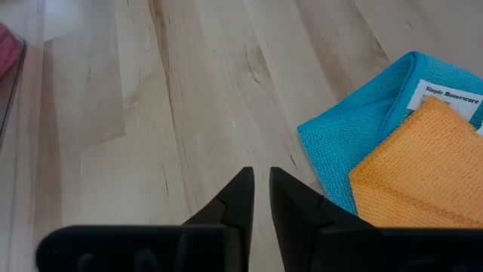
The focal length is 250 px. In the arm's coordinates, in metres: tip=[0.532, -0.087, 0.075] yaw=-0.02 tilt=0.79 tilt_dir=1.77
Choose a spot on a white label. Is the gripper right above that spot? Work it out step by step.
White label: pixel (463, 101)
Where the gripper would land: (280, 204)
Gap right in the image ≈ 0.117 m
Gap up in the image ≈ 0.053 m
Image right, in the arm's axes = (cos(yaw), sin(yaw)) = (cos(-0.02), sin(-0.02)) = (1.000, -0.020)
Image up, in the arm's axes = (-sin(yaw), cos(yaw)) = (0.020, 1.000)
Move = gap right × image right + gap up × image up = 0.117 × (1.000, -0.020) + 0.053 × (0.020, 1.000) = (0.118, 0.051) m
Goal = tip + move = (0.532, -0.087) + (0.118, 0.051) = (0.650, -0.036) m
Length of the move = √(0.118² + 0.051²) = 0.129 m
Lined up (within 0.02 m)? 0.129 ≥ 0.02, so no
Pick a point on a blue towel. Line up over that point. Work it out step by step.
Blue towel: pixel (343, 134)
Where the gripper would land: (280, 204)
Gap right in the image ≈ 0.046 m
Gap up in the image ≈ 0.043 m
Image right, in the arm's axes = (cos(yaw), sin(yaw)) = (cos(-0.02), sin(-0.02)) = (1.000, -0.020)
Image up, in the arm's axes = (-sin(yaw), cos(yaw)) = (0.020, 1.000)
Move = gap right × image right + gap up × image up = 0.046 × (1.000, -0.020) + 0.043 × (0.020, 1.000) = (0.047, 0.042) m
Goal = tip + move = (0.532, -0.087) + (0.047, 0.042) = (0.579, -0.045) m
Length of the move = √(0.047² + 0.042²) = 0.063 m
Lined up to begin with (within 0.02 m)? 0.063 ≥ 0.02, so no
